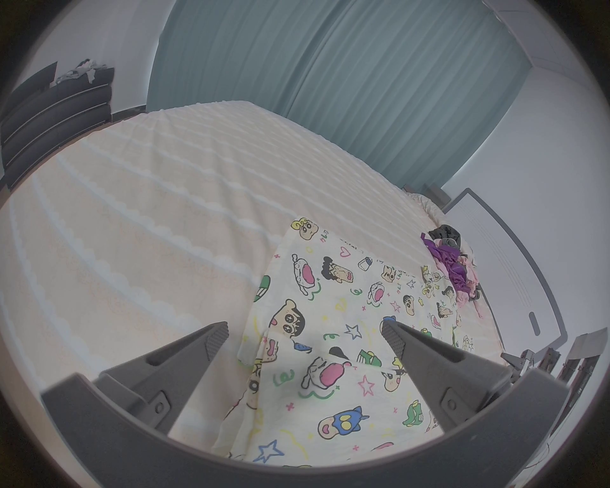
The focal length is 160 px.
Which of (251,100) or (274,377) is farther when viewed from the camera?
(251,100)

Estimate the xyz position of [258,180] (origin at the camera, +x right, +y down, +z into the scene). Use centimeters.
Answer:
(-9.4, -13.2, 32.3)

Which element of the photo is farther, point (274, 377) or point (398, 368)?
point (398, 368)

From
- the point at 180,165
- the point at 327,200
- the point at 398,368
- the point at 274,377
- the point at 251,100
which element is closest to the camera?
the point at 274,377

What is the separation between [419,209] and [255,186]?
1219 millimetres

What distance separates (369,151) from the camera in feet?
4.281

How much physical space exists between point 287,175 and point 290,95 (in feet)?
3.940

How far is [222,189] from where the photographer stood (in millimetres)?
256

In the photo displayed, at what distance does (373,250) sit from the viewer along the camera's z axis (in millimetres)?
361

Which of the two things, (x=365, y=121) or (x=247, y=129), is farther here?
(x=365, y=121)

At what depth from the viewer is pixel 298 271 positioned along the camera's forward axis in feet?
0.737

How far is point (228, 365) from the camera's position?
0.118 meters

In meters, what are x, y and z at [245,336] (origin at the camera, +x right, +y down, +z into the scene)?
(-0.056, 0.089, 0.141)

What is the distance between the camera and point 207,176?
259mm

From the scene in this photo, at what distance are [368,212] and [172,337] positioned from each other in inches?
20.92

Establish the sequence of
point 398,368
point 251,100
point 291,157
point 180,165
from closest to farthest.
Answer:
point 398,368 → point 180,165 → point 291,157 → point 251,100

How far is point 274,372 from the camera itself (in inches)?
4.87

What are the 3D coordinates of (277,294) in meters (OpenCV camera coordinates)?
(-0.031, 0.058, 0.184)

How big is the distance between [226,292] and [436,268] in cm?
69.4

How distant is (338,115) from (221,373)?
1.578 m

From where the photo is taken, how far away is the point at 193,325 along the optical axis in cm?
12.4

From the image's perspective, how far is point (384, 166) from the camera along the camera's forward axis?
138.4cm

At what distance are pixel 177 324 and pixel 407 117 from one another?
1.769 m
